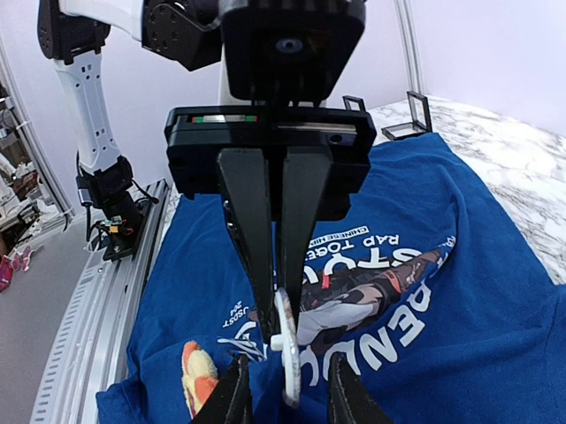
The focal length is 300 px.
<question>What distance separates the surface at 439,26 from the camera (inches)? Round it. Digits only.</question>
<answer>23</answer>
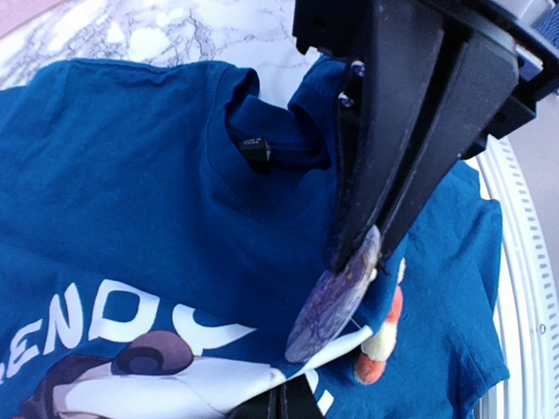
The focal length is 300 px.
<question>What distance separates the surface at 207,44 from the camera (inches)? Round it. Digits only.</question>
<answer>9</answer>
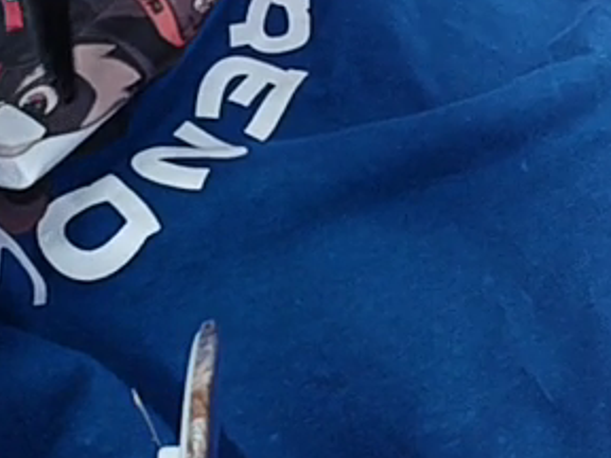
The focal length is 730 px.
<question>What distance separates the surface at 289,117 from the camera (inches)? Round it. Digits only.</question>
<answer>8</answer>
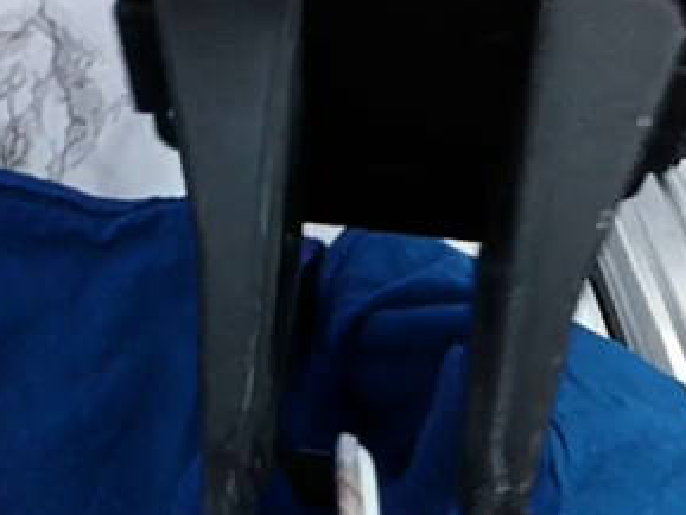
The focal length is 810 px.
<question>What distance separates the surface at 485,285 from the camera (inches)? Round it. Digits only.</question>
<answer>4</answer>
